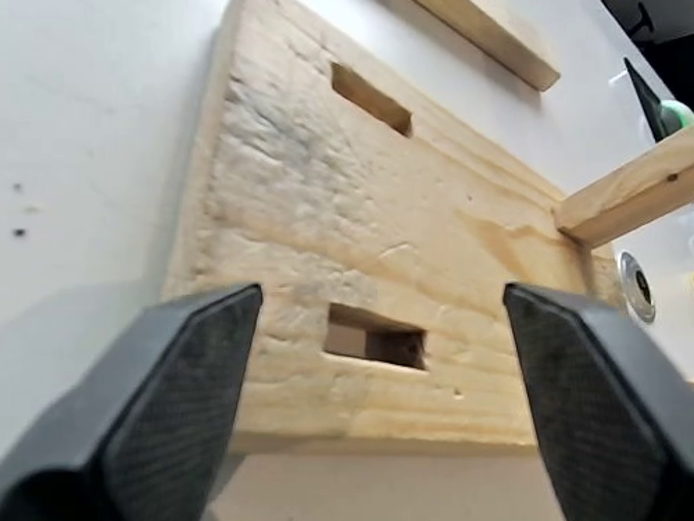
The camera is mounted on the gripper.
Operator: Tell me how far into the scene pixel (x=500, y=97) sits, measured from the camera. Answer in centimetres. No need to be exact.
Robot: 28 cm
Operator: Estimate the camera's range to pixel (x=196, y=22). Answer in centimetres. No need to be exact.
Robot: 14 cm
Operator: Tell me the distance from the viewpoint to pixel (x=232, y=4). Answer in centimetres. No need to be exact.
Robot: 13 cm
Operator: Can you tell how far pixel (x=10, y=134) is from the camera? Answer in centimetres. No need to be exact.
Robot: 10 cm
